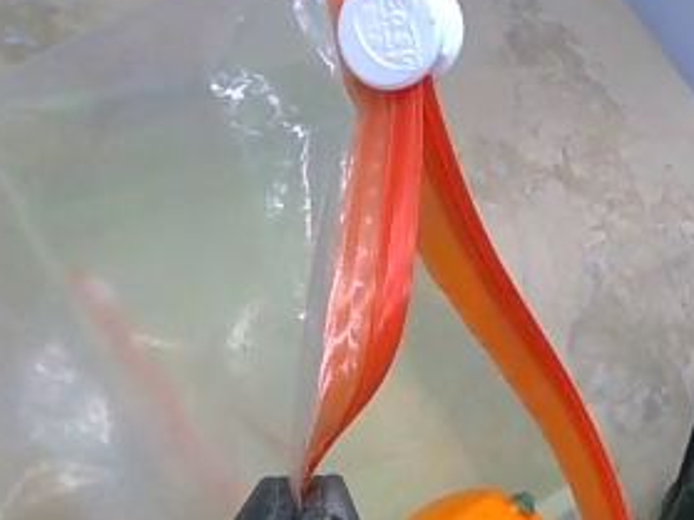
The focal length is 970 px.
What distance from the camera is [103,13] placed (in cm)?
63.4

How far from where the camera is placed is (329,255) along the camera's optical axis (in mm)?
129

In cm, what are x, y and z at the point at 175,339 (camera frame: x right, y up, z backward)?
(-8.7, -4.1, -48.9)

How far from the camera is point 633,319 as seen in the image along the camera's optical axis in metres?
0.68

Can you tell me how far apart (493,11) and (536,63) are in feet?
0.19

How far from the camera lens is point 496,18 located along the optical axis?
812 millimetres

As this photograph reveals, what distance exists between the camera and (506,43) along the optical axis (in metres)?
0.80

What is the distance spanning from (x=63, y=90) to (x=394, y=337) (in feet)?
1.56

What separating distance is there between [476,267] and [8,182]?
0.41 m

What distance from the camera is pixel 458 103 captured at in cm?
73.2

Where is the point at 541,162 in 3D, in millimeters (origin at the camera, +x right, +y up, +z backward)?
(146, 72, -732)

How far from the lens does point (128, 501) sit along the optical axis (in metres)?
0.43

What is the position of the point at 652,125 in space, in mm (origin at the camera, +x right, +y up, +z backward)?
(257, 112, -819)

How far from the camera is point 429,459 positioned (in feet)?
1.78

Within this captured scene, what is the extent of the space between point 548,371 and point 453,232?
0.04 metres

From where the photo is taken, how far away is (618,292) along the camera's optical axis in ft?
2.26

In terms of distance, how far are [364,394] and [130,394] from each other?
0.36m
